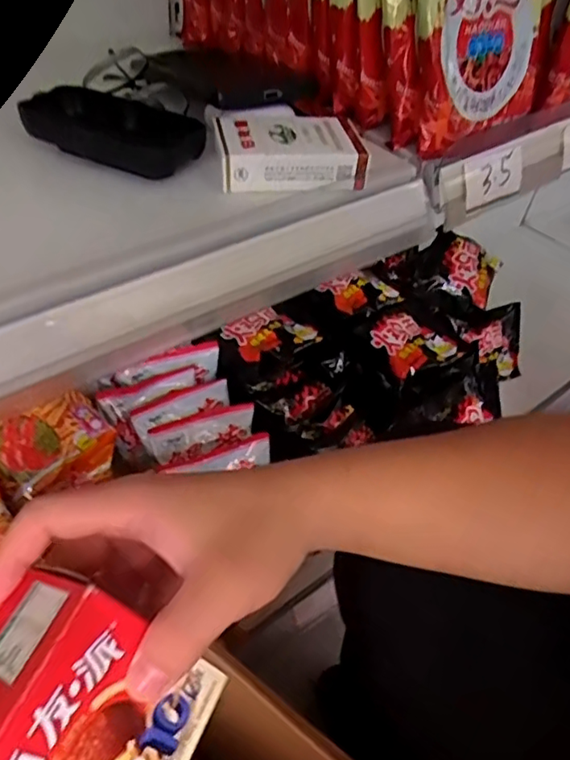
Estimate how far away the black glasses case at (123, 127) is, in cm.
37.8
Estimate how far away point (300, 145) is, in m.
0.360
